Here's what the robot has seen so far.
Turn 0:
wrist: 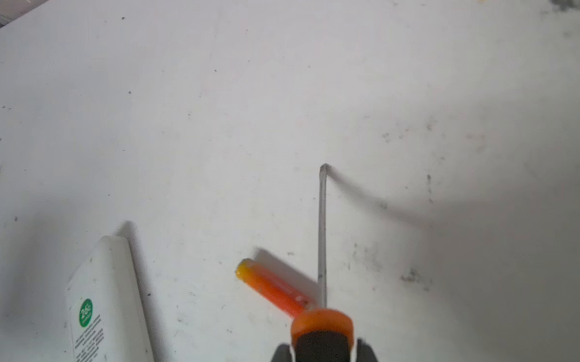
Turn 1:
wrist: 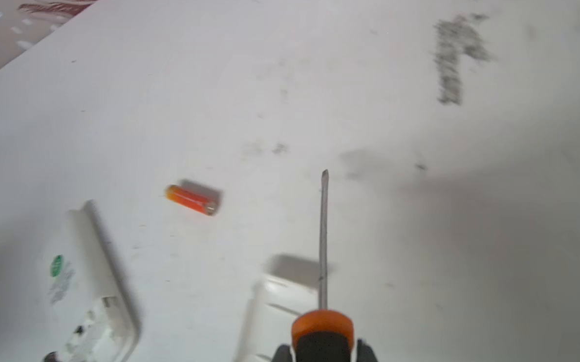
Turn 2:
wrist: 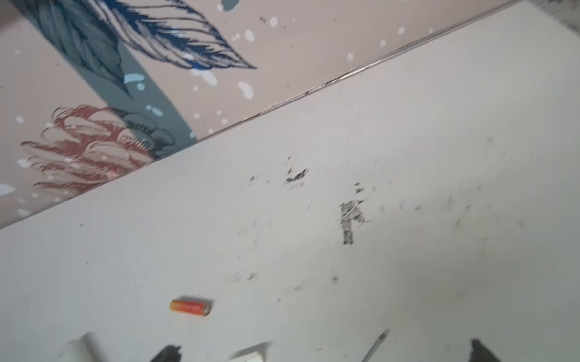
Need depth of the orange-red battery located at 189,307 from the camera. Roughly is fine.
I'd estimate 33cm.

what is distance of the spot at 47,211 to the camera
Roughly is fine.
59cm, roughly.

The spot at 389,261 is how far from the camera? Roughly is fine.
Looks like 27cm.

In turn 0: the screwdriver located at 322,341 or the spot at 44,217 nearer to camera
The screwdriver located at 322,341, by the look of it.

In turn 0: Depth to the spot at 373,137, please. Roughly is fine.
It's about 14cm away.

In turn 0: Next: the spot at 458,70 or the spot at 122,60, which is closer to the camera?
It's the spot at 458,70.

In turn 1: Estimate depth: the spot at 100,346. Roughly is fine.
It's about 22cm away.

